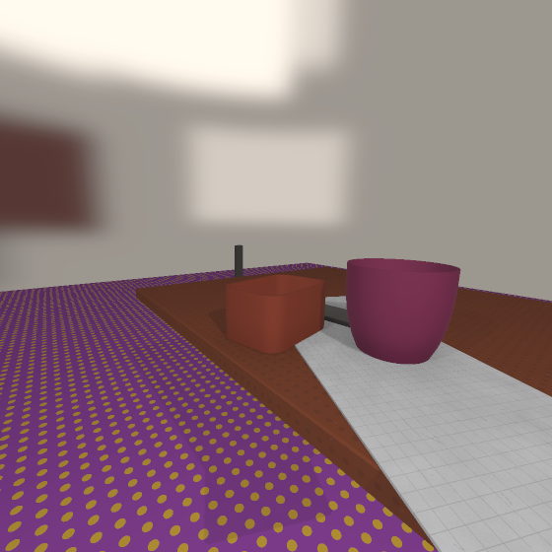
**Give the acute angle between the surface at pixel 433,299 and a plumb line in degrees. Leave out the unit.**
2

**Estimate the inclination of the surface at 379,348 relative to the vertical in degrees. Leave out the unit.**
20

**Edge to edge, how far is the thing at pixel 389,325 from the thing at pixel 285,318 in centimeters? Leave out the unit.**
4.2

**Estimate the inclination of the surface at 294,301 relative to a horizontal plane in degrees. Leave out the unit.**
90

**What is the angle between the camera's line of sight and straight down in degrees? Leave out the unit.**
80

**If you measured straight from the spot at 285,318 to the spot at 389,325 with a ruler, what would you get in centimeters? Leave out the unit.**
13.0

